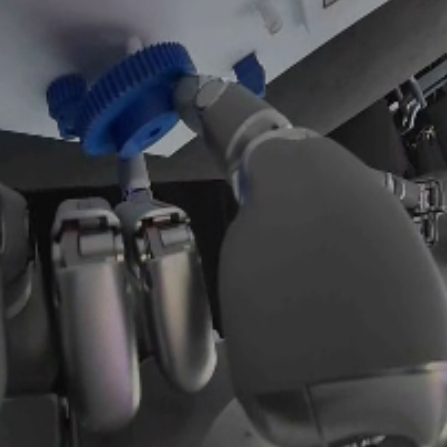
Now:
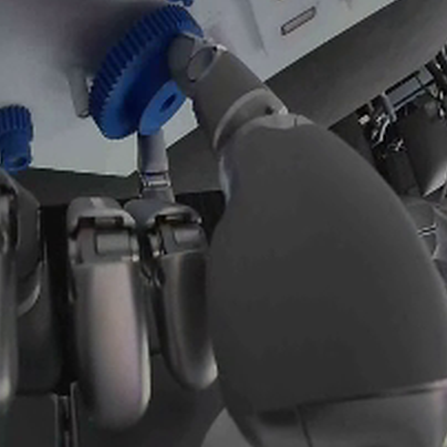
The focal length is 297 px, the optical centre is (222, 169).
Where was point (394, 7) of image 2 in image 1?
out of view
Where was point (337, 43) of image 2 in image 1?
[372, 20]
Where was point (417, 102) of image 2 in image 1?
out of view
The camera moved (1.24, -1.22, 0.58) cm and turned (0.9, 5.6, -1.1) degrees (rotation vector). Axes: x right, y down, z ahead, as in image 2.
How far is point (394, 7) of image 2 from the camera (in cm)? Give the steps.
In image 1: out of view, so can't triangulate
Estimated depth: about 24.3 cm
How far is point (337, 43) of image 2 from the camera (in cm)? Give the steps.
In image 1: (372, 20)
Lens distortion: too large to triangulate
Estimated depth: about 26.0 cm
